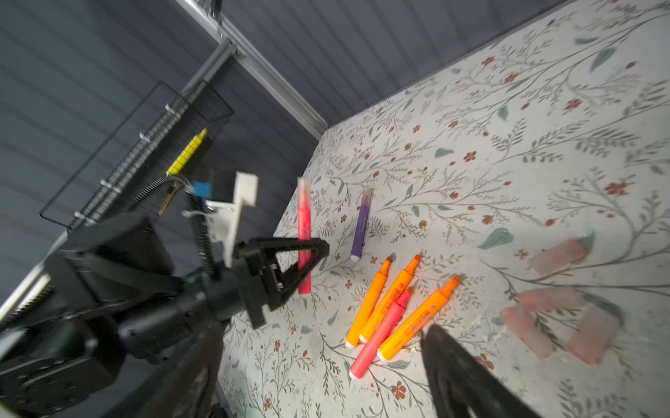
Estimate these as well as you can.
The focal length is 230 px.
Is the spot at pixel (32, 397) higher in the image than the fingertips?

No.

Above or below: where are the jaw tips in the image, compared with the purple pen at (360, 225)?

Below.

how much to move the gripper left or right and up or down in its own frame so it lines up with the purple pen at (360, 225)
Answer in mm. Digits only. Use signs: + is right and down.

(58, 121)

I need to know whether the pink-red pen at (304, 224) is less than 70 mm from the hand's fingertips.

No.

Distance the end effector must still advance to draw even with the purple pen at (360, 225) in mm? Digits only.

283

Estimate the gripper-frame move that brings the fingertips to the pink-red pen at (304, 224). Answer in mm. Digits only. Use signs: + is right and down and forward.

(-25, 49, 166)

